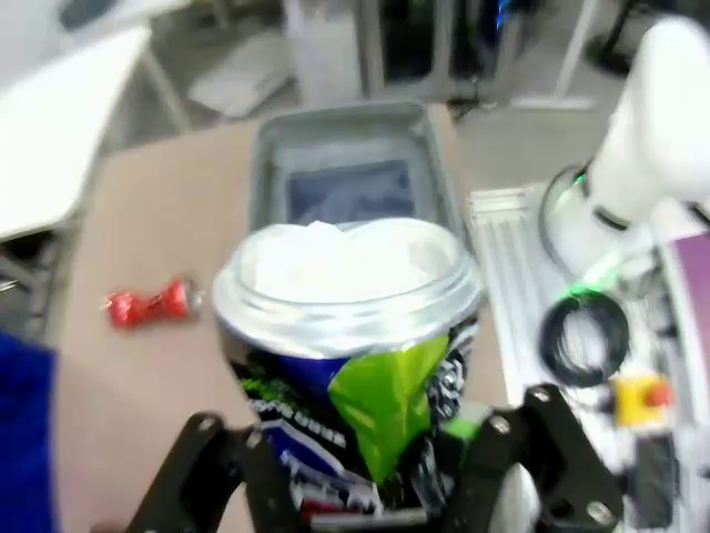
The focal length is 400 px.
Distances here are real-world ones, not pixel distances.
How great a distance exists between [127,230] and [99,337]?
0.17m

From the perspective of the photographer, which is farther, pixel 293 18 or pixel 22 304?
pixel 22 304

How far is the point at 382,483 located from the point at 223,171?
552 mm

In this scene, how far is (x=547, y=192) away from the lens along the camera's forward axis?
65.2 cm

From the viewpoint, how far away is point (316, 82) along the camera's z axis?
65.43 inches

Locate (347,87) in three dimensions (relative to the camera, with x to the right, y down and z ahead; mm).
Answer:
(-33, -843, 1707)

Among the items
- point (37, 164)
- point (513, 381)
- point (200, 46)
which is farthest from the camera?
point (200, 46)

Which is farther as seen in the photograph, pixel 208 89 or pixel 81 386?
pixel 208 89

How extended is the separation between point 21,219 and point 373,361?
84.6 centimetres

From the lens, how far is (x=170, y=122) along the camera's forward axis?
6.578 ft

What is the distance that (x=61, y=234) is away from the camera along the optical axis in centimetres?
166.4

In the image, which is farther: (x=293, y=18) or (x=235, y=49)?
(x=235, y=49)

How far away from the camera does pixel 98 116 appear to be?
2.295ft

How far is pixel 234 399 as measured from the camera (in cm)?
43.0

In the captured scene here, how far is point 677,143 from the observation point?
27.2cm

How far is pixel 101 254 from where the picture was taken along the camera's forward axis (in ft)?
1.73

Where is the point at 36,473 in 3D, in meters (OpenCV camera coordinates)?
(-0.433, 0.273, 0.371)

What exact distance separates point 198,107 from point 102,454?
6.791 ft

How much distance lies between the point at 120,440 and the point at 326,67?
1.60m

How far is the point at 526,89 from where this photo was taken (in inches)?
68.11

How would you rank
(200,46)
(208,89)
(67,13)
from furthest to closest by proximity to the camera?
1. (200,46)
2. (208,89)
3. (67,13)

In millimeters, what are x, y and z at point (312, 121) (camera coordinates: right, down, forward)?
(-56, -196, 497)

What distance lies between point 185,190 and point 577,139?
1796 mm
